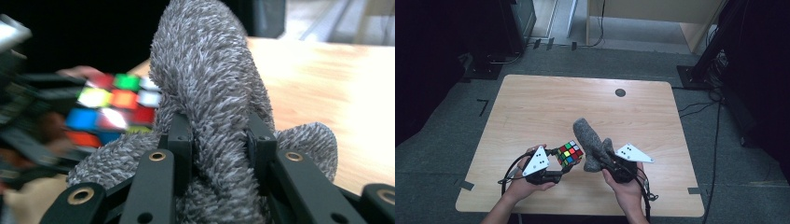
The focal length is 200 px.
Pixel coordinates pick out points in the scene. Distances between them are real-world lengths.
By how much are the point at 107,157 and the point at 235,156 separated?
0.054 metres

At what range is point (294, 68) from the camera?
15.50 inches

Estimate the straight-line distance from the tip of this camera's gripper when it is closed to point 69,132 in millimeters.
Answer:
90

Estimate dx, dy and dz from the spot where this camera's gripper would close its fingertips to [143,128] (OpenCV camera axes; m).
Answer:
(-0.043, 0.004, 0.017)

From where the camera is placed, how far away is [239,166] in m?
0.074

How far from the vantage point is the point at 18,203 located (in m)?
0.289

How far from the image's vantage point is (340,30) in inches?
64.50

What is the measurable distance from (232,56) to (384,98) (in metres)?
0.323

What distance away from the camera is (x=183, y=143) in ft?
0.244

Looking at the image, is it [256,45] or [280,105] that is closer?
[280,105]

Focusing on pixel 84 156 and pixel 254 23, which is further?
pixel 254 23

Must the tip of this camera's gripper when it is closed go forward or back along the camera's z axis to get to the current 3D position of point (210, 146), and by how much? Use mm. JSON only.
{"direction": "back", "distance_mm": 35}

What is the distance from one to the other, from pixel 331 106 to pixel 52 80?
0.352 metres

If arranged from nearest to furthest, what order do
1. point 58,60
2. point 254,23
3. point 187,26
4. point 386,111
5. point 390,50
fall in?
point 187,26 < point 386,111 < point 390,50 < point 58,60 < point 254,23

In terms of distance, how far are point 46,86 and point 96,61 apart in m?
0.807

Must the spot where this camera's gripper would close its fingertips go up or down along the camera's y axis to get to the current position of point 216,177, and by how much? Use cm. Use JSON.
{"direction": "down", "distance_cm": 1.8}

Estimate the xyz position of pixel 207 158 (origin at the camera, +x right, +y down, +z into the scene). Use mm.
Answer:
(4, 18, 77)

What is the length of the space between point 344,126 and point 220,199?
0.269 metres

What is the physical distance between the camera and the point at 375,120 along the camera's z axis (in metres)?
0.262

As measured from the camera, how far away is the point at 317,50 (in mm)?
425

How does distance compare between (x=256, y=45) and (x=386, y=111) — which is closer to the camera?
(x=386, y=111)

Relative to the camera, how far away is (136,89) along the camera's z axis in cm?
14.6

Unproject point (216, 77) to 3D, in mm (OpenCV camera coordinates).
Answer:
(8, -14, 82)

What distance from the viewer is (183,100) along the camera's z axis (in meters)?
0.089

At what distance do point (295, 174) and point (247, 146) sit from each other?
0.021m

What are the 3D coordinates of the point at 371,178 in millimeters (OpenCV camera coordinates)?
(182, 70, 210)

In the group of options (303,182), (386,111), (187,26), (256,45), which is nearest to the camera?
(303,182)
